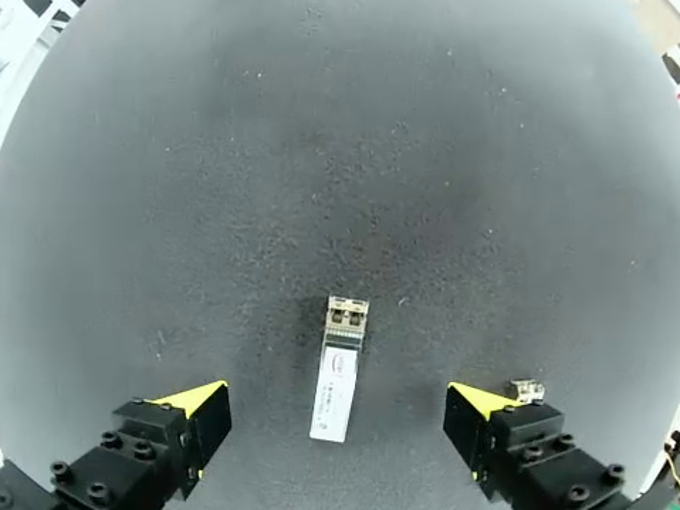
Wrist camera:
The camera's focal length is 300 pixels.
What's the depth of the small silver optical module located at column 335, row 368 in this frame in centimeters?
10.0

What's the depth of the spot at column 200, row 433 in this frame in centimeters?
7.0

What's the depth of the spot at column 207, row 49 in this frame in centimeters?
12.4

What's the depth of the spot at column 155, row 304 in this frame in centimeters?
11.1

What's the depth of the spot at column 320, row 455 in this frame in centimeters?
10.3

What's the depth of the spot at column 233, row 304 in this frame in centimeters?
11.0

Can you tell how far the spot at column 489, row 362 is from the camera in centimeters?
10.5

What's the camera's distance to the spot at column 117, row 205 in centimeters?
11.7

